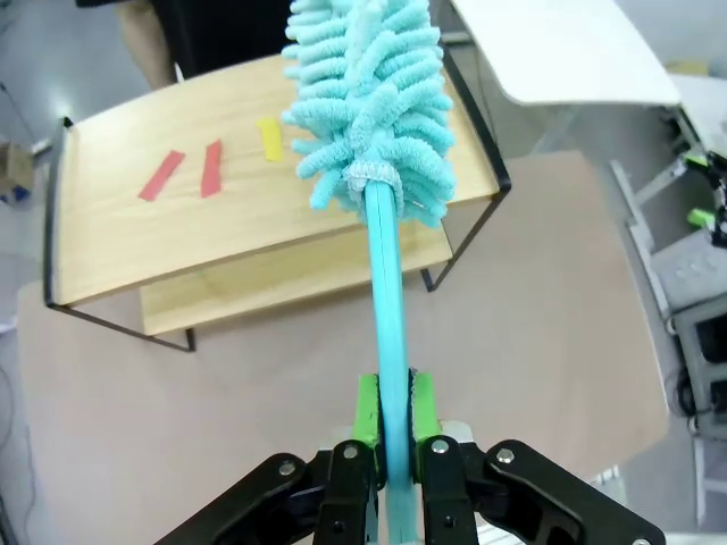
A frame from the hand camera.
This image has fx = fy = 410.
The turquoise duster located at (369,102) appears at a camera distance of 13 centimetres.
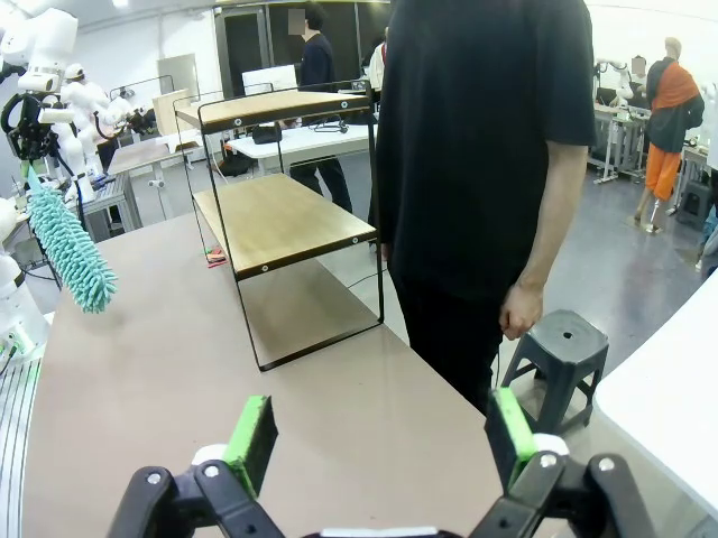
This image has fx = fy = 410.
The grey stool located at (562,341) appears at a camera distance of 120 centimetres.
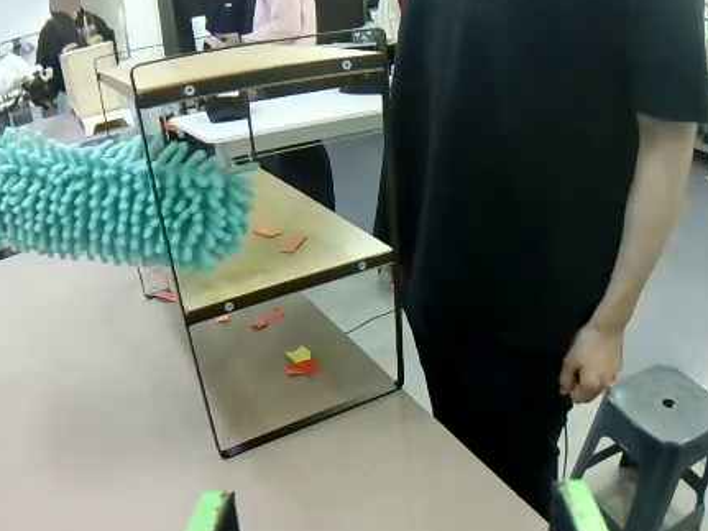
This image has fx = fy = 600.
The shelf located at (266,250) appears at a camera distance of 58 centimetres.
